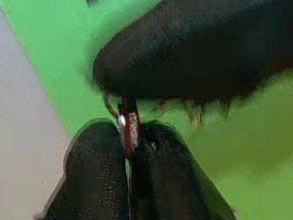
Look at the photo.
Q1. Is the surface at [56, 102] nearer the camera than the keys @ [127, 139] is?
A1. no

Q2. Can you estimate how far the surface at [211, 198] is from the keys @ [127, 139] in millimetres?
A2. 27

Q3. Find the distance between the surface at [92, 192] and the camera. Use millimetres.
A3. 66

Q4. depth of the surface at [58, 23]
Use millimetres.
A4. 290

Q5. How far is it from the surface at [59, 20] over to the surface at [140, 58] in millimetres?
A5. 222

